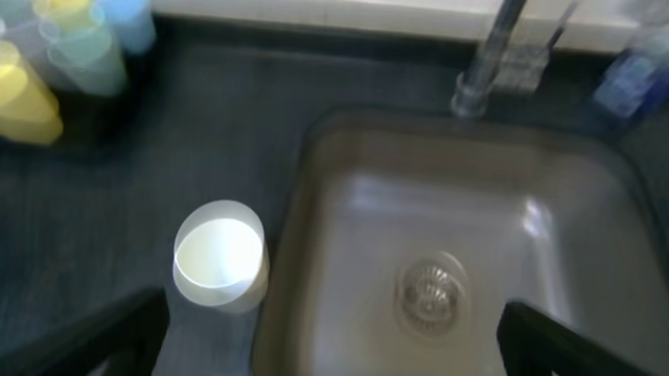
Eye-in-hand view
<question>Give the pixel coordinates of a faucet.</question>
<answer><491, 52></answer>
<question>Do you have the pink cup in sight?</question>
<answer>No</answer>
<question>Is the tool tip left of the drain at <429, 292>?</question>
<answer>Yes</answer>
